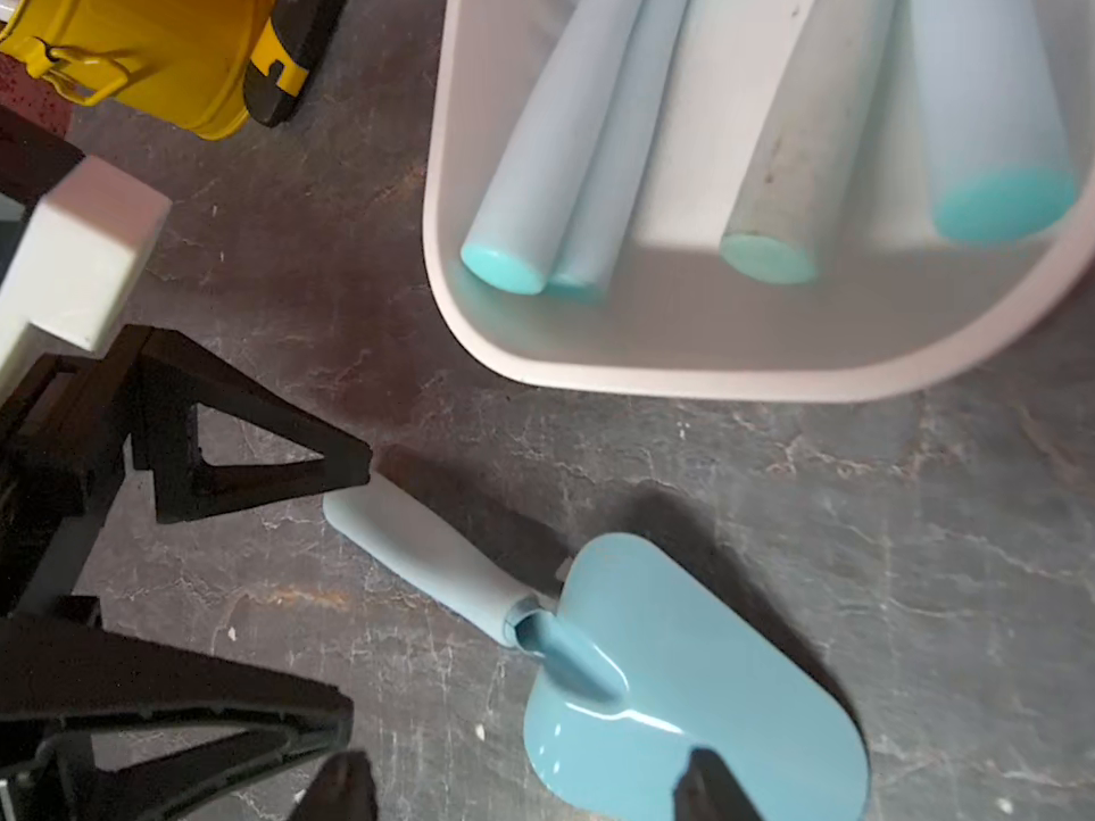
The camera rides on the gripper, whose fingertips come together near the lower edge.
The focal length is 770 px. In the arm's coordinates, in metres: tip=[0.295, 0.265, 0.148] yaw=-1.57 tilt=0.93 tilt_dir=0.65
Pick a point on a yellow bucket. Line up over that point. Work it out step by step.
Yellow bucket: at (137, 19)
Going straight down, the gripper lands at: (849, 677)
Offset right in the image ≈ -0.269 m
Offset up in the image ≈ 0.252 m
Image right, in the arm's axes = (cos(yaw), sin(yaw)) = (cos(-1.57), sin(-1.57)) = (0.001, -1.000)
Image up, in the arm's axes = (-sin(yaw), cos(yaw)) = (1.000, 0.001)
Move = offset right × image right + offset up × image up = -0.269 × (0.001, -1.000) + 0.252 × (1.000, 0.001) = (0.252, 0.269) m
Target = tip + move = (0.295, 0.265) + (0.252, 0.269) = (0.547, 0.534) m
Length of the move = √(0.252² + 0.269²) = 0.369 m
Lined up before the move (within 0.02 m)? 0.369 ≥ 0.02, so no
